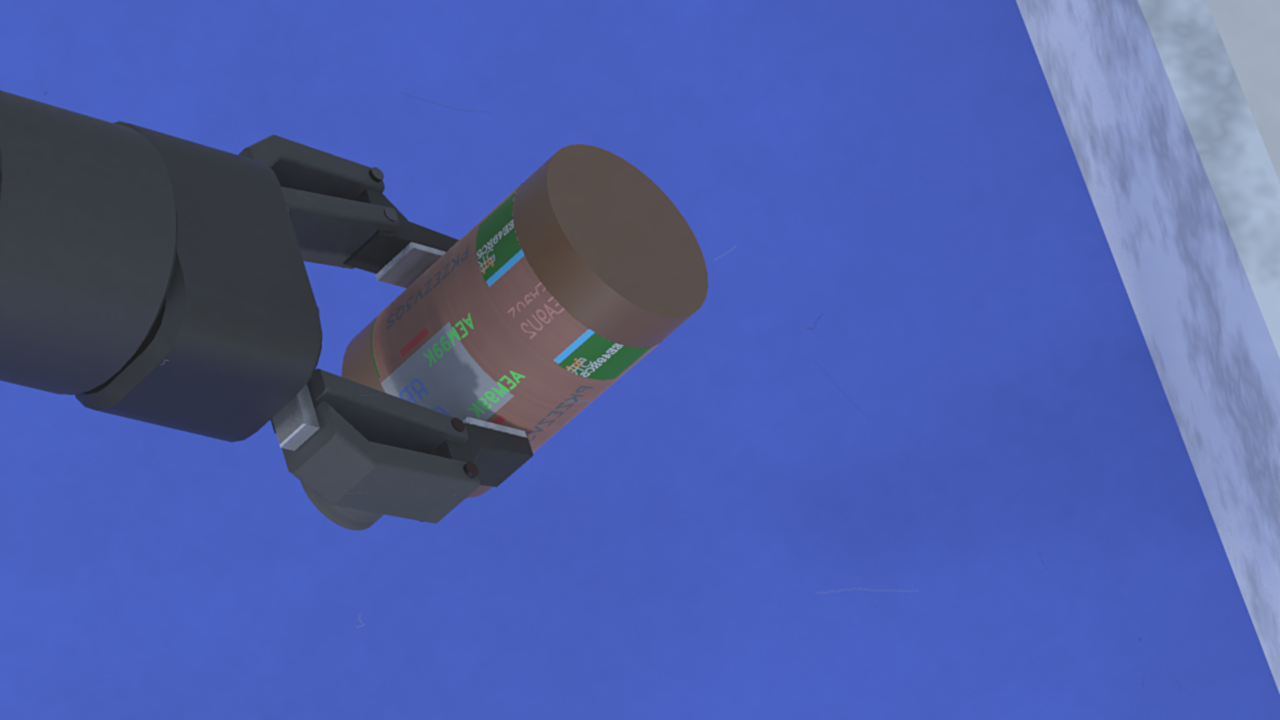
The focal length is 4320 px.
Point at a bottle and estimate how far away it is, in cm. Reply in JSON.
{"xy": [536, 304], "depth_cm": 119.8}
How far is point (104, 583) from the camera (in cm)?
137.0
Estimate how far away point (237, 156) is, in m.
1.183
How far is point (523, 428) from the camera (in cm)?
122.6
